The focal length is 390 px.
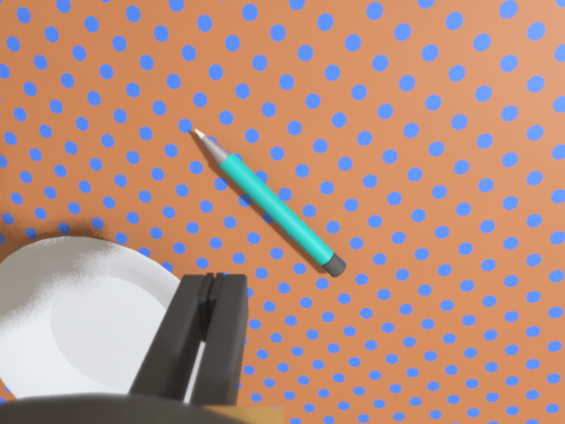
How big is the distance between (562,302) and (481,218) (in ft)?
0.251

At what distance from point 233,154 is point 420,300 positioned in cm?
14.8

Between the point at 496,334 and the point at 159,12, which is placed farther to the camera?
the point at 496,334

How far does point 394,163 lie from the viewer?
0.221 m

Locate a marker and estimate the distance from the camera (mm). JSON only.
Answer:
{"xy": [275, 207], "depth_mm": 225}

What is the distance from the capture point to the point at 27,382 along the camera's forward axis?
283 mm

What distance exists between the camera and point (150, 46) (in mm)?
214

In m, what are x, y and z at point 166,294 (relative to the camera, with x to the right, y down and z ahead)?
(-0.076, 0.054, 0.254)

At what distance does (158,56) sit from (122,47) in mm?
21

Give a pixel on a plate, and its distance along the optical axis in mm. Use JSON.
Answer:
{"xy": [74, 316], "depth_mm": 276}

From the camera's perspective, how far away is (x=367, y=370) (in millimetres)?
270

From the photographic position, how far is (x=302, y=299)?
0.257 m

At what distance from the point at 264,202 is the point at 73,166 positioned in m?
0.124

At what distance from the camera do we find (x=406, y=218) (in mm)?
231

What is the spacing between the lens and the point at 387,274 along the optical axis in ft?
0.802

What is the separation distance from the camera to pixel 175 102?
222 millimetres

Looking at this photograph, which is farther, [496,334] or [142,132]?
[496,334]

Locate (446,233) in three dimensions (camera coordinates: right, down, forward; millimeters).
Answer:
(97, 13, 232)

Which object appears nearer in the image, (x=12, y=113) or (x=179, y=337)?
(x=179, y=337)
